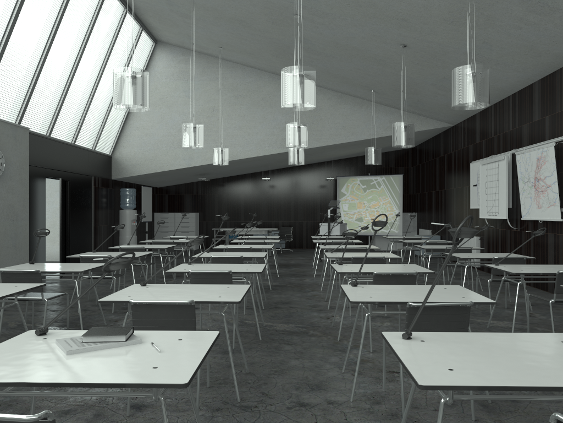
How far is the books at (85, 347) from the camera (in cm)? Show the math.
Edge pixels: (59, 348), (138, 336)
Physical span: about 33.8 cm
Span in the image = sqrt((138 - 59)^2 + (348 - 336)^2) = 80 px
Focal length: about 490 px
Depth = focal length * physical span / span in the image = 490 * 33.8 / 80 = 207.0 cm
